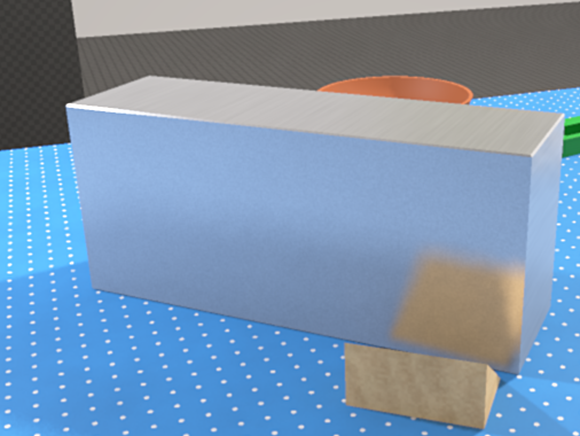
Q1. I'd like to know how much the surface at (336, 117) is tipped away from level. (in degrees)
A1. 0

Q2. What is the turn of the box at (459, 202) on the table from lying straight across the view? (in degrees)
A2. 27

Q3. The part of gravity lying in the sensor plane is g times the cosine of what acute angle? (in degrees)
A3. 22

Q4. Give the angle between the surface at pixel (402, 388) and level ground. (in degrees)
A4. 90

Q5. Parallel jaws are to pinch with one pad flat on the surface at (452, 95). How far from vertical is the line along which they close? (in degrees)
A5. 62

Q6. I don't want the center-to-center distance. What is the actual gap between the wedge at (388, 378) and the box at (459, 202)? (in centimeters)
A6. 0.5

